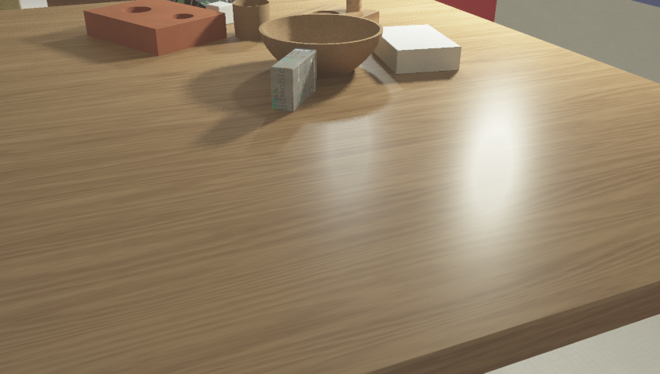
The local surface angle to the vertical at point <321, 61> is 33 degrees.
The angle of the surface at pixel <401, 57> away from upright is 0 degrees.
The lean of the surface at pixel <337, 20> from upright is 16 degrees.
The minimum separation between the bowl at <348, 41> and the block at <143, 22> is 122 millimeters.
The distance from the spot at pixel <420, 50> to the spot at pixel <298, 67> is 190 millimeters.
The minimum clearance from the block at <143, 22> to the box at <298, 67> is 225 millimeters.
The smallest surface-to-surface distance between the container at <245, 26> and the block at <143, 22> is 12 millimeters.
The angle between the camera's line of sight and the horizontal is 28 degrees.
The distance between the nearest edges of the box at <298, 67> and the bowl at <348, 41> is 5 millimeters.
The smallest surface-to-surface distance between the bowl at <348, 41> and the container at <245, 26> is 84 millimeters.
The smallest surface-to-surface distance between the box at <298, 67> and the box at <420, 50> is 113 millimeters.
